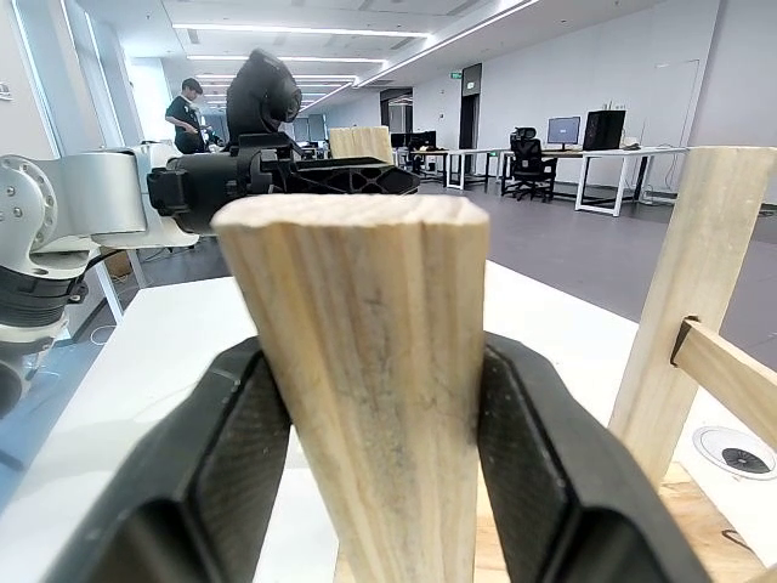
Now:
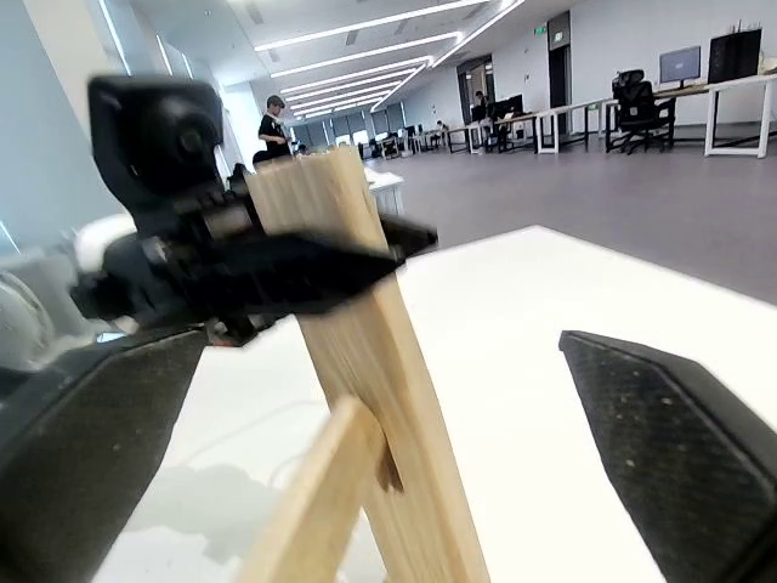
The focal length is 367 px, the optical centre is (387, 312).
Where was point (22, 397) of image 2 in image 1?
on the gripper
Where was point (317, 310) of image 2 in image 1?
moved
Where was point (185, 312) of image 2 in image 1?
hidden
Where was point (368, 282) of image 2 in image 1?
moved
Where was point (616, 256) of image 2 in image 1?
[511, 270]
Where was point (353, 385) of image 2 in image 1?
moved
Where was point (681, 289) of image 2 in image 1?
[555, 296]
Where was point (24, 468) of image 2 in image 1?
on the gripper
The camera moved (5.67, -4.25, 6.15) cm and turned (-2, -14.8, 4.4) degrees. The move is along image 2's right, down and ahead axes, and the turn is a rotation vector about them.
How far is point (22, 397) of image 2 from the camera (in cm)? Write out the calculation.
Same point in image 1: it moves with the camera, so can't triangulate
Estimated depth ≈ 5.5 cm
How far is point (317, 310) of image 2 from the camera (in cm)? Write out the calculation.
Same point in image 1: it moved, so can't triangulate
Estimated depth ≈ 11.5 cm
